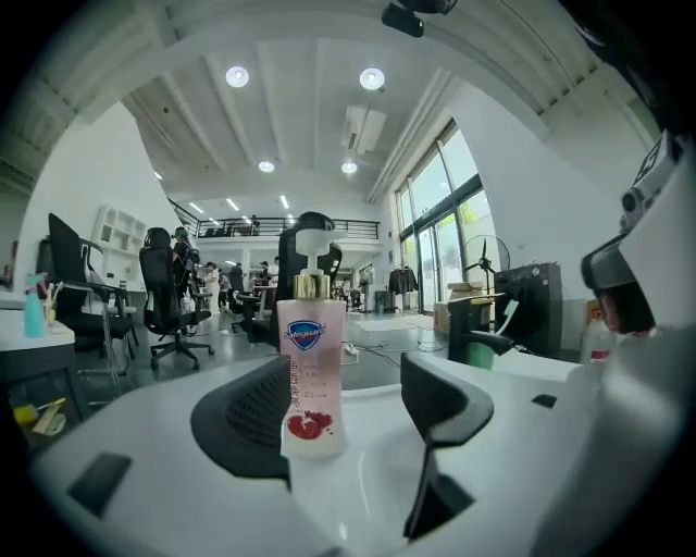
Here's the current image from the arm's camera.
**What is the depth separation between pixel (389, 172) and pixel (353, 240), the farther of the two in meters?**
~1.40 m

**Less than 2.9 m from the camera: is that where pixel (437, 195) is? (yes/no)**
no

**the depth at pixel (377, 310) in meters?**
~6.23 m

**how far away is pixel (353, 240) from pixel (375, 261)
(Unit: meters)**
~1.32 m

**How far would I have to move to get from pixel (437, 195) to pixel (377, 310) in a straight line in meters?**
~4.40 m

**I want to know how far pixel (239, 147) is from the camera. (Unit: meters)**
~4.41 m

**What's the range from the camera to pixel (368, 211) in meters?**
~6.86 m

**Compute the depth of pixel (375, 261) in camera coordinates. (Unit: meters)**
~7.00 m

